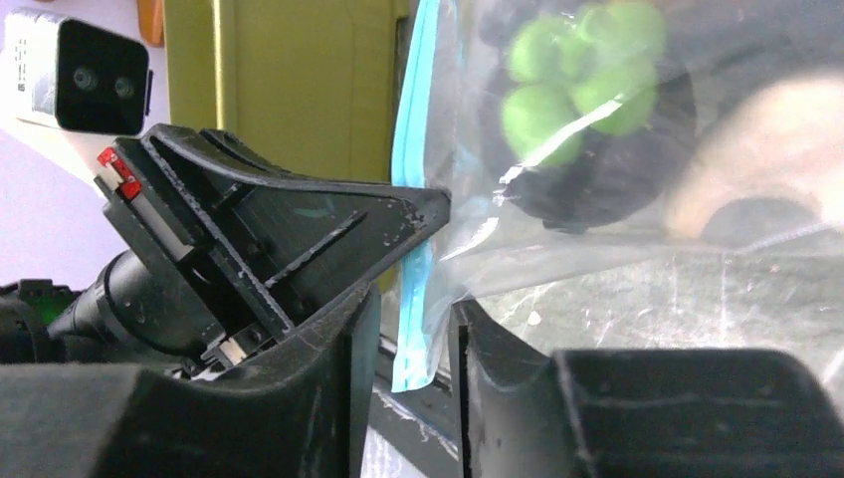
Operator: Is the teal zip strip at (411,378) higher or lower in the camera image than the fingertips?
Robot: lower
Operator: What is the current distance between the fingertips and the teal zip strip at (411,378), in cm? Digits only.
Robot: 4.4
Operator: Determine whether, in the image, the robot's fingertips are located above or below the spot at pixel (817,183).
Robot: below
